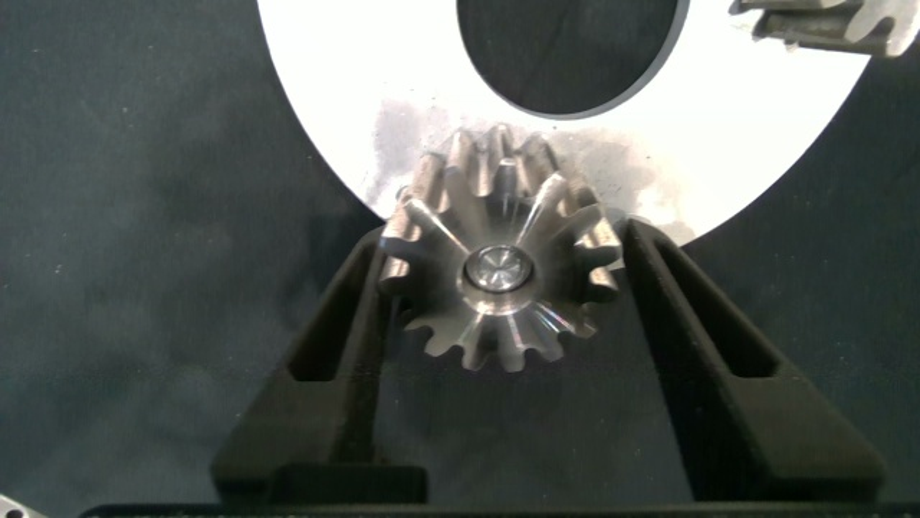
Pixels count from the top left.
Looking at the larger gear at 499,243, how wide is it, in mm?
approx. 47 millimetres
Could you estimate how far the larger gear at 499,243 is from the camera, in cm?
approx. 9.5 centimetres
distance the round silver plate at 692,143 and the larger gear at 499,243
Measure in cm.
approx. 5.4 centimetres
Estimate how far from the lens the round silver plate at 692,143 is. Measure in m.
approx. 0.110 metres
